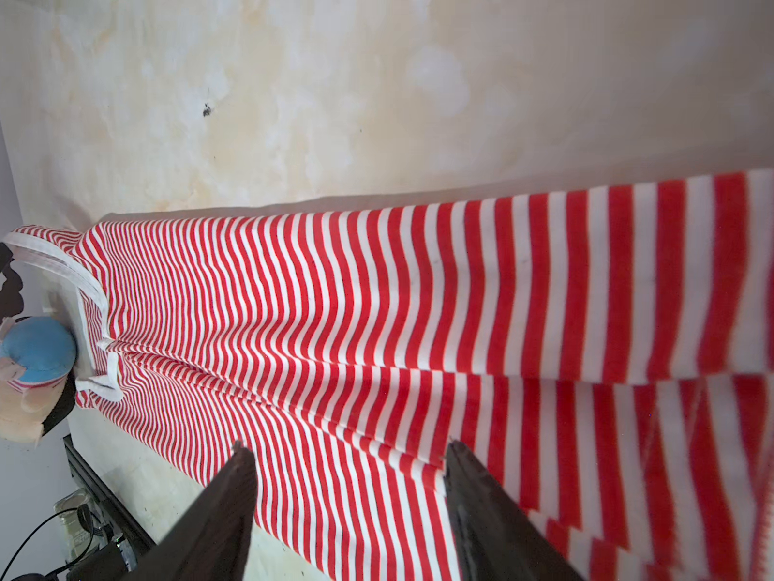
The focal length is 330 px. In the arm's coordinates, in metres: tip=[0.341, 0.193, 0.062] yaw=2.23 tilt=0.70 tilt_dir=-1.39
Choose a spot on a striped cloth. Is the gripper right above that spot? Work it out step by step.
Striped cloth: at (596, 331)
Where the gripper would land: (423, 400)
Error right in the picture ≈ 0.052 m
Error up in the picture ≈ 0.038 m
Picture right, in the arm's axes = (cos(yaw), sin(yaw)) = (cos(2.23), sin(2.23)) = (-0.612, 0.790)
Picture up, in the arm's axes = (-sin(yaw), cos(yaw)) = (-0.790, -0.612)
Move = error right × picture right + error up × picture up = 0.052 × (-0.612, 0.790) + 0.038 × (-0.790, -0.612) = (-0.062, 0.018) m
New position = tip + move = (0.341, 0.193) + (-0.062, 0.018) = (0.279, 0.211) m
Distance to move = √((-0.062)² + 0.018²) = 0.065 m
Lined up (within 0.02 m)? 0.065 ≥ 0.02, so no
